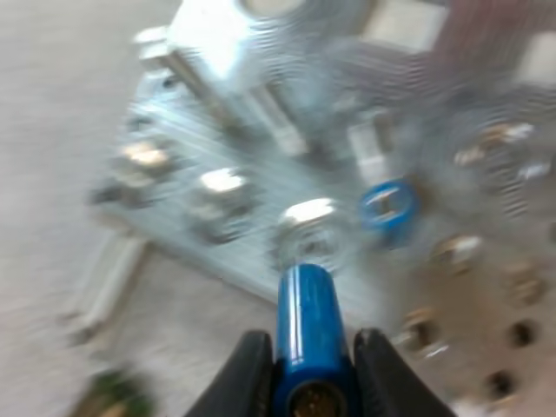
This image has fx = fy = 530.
How far off is the surface at [426, 361] from whoever took this picture? [inches] 8.9
Which of the two, the held blue cylinder at [303, 316] or the surface at [211, 121], is further from the camera? surface at [211, 121]
Would you say the surface at [470, 185] lies more than 3.8 inches from where the camera is? yes
From where this photo was taken, how far away is the surface at [439, 97]? [inches] 9.8
Between the surface at [426, 361] and the held blue cylinder at [303, 316], how far is it? [inches] 5.3
Depth to the surface at [456, 145], please. [inches] 9.6
Estimate the distance from the camera to the surface at [478, 132]. [inches] 9.5
Depth reading at the surface at [395, 326]? [inches] 9.1
